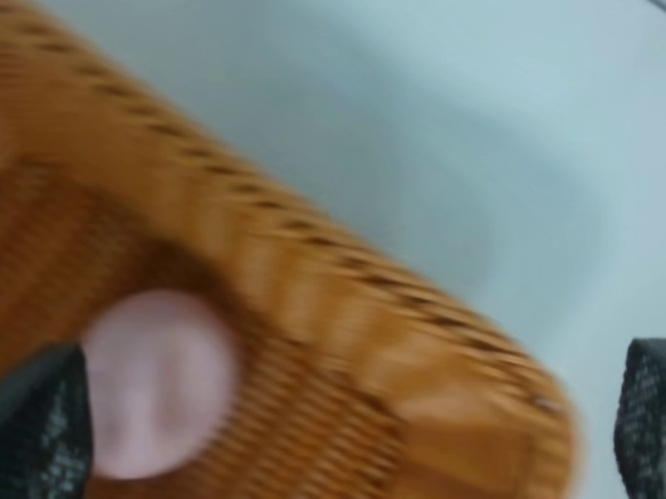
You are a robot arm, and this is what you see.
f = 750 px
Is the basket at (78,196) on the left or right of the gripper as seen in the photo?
Confirmed: left.
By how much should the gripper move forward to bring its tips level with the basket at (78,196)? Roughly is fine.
I'd say 0.22 meters.
